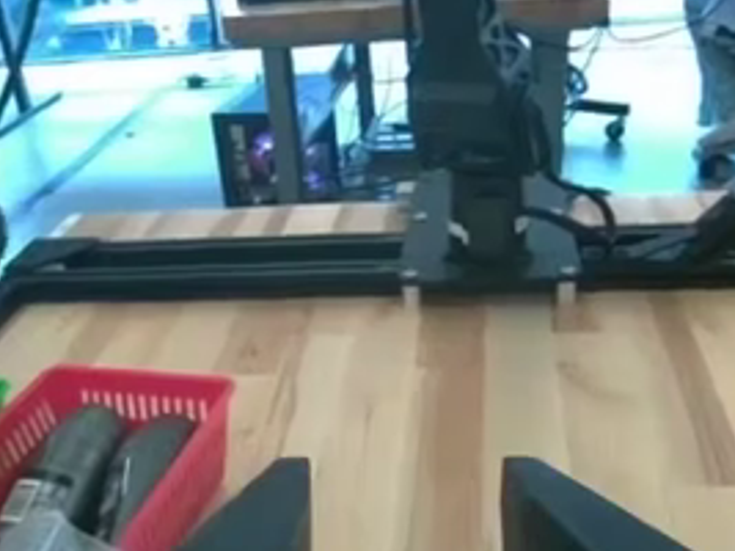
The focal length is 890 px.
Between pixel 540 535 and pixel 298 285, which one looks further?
pixel 298 285

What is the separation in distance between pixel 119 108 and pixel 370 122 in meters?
1.96

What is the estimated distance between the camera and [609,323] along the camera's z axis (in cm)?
59.2

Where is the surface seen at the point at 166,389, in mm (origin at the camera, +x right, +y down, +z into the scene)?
(-106, 60, 463)

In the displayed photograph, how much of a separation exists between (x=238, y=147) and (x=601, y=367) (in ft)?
6.81

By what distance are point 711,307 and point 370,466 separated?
273 mm

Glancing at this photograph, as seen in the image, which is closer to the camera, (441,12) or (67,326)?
(441,12)

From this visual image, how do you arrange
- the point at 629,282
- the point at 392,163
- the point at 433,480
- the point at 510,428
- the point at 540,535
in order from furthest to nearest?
1. the point at 392,163
2. the point at 629,282
3. the point at 510,428
4. the point at 433,480
5. the point at 540,535

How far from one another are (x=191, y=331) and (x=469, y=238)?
0.681 ft

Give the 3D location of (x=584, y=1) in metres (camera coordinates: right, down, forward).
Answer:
(0.429, -0.540, 1.827)

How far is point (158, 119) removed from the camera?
4.33m

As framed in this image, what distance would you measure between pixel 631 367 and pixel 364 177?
7.448 feet

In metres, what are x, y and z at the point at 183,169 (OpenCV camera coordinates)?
(-0.742, -0.420, 3.592)

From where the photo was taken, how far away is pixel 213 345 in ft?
2.00

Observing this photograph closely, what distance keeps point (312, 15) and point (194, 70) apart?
310.8 centimetres

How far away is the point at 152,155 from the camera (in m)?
3.79

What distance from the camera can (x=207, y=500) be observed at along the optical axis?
44.7 cm

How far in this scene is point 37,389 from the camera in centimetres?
46.6

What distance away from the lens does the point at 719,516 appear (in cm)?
41.7

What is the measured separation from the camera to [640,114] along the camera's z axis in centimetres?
378.9

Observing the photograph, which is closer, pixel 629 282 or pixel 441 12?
pixel 441 12

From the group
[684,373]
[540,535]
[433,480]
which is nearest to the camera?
[540,535]

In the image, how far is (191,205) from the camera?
322.4 centimetres
